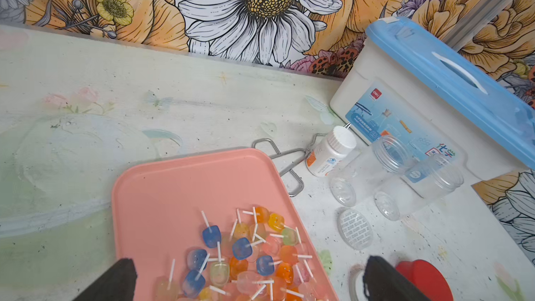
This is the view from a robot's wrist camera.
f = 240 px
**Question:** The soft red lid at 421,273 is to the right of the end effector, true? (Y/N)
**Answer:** Y

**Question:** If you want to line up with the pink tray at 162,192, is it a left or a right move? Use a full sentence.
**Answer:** In this image, the pink tray at 162,192 sits on the gripper's left.

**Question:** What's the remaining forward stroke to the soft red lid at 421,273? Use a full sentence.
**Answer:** The along-axis distance from the fingertips to the soft red lid at 421,273 works out to 15.2 cm.

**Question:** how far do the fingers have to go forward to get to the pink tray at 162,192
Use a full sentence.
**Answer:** Only counting the approach direction, the pink tray at 162,192 is forward of the fingertip plane by 17.3 cm.

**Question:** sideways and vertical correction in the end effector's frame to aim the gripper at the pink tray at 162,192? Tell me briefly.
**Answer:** You'd move 11.2 cm left and 10.2 cm down.

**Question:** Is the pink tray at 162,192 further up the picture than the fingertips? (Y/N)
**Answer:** Y.

